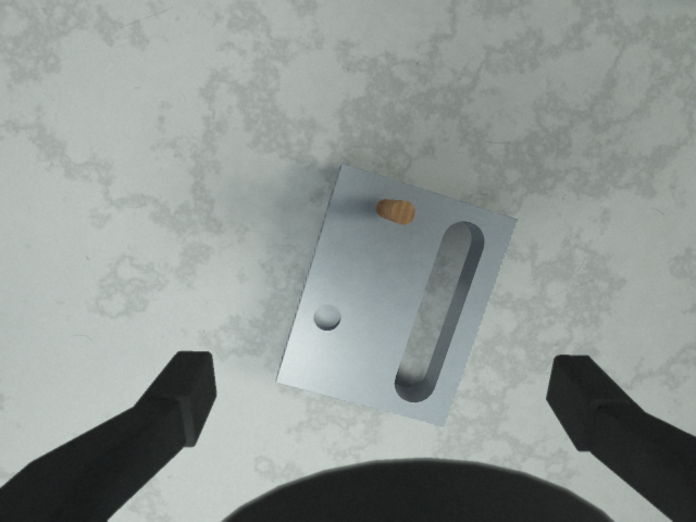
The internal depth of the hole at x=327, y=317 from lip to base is 6 mm.
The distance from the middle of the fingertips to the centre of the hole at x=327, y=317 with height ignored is 16 mm.
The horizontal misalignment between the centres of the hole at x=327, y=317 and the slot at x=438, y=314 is 53 mm.
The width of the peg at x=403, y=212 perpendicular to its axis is 9 mm.
